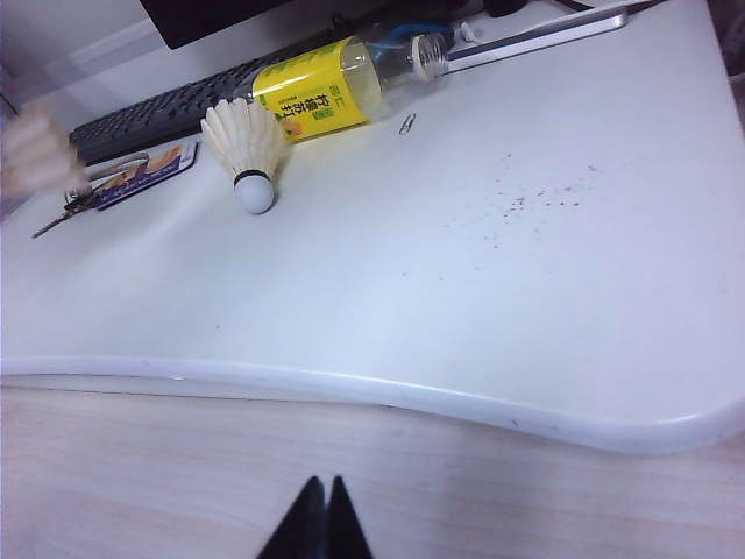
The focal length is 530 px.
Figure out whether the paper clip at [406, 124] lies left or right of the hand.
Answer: right
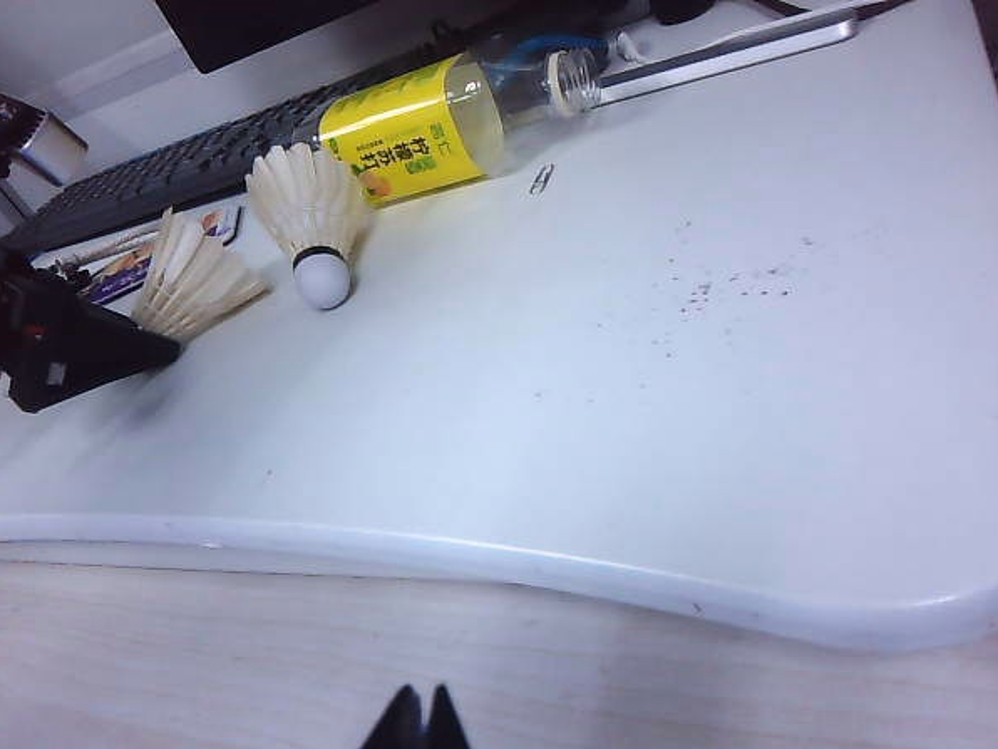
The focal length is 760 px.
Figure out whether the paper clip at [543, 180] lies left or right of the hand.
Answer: right
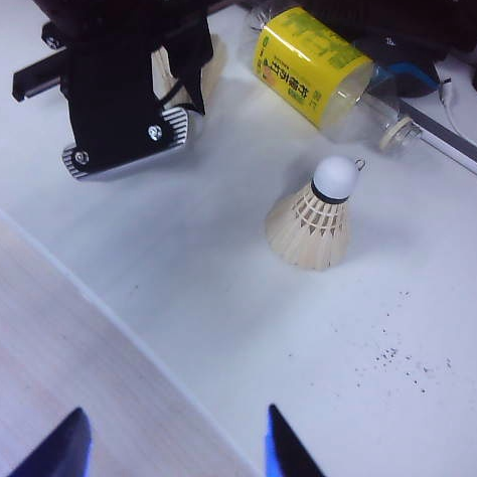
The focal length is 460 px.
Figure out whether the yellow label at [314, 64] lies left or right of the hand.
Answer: right
